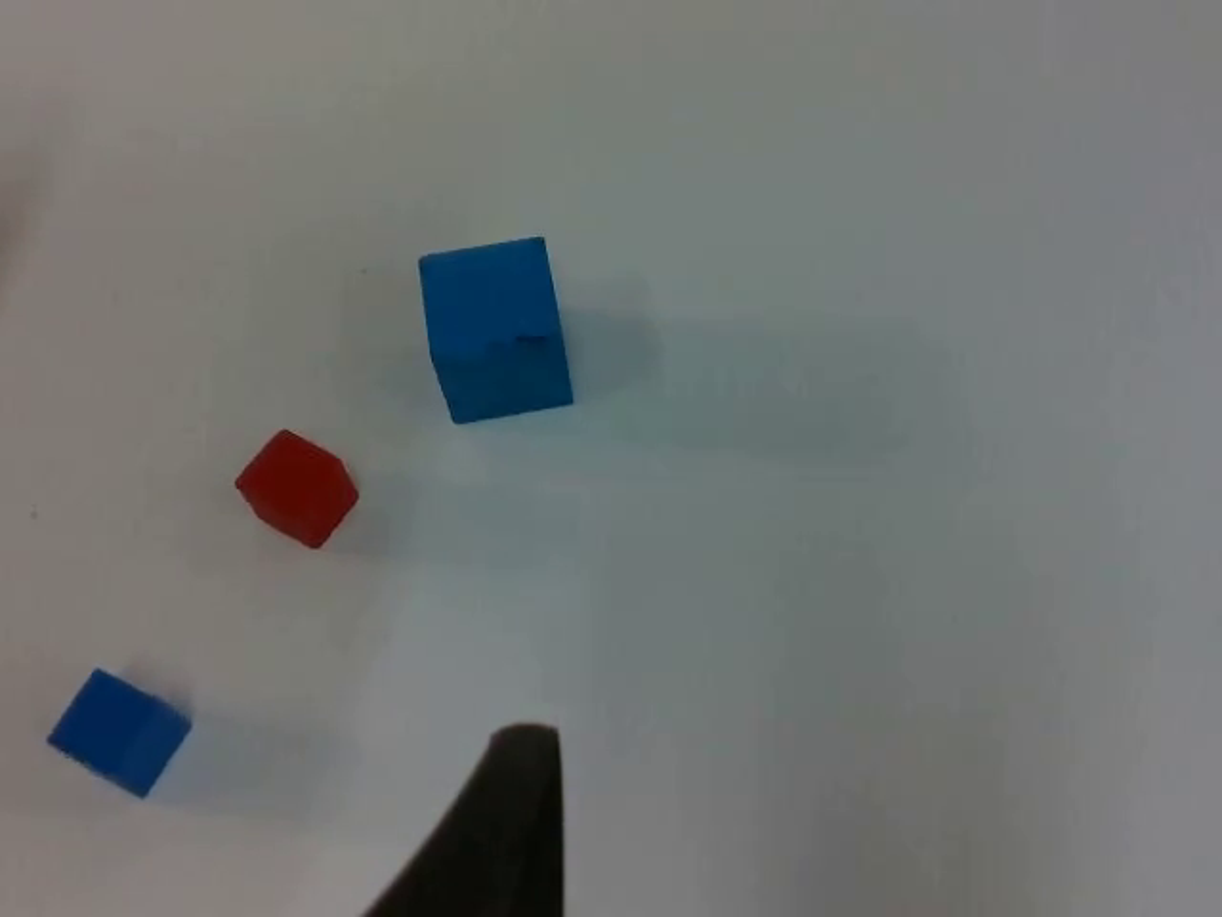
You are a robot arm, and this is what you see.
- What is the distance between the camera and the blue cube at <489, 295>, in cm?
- 43.2 centimetres from the camera.
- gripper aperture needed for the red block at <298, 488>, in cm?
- It's about 3.8 centimetres across.
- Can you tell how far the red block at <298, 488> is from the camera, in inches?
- It's 16.7 inches away.
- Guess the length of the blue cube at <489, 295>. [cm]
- Around 6.6 centimetres long.
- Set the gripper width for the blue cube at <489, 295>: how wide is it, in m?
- That'd be about 0.047 metres.
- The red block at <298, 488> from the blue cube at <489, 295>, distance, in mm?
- Looks like 100 millimetres.
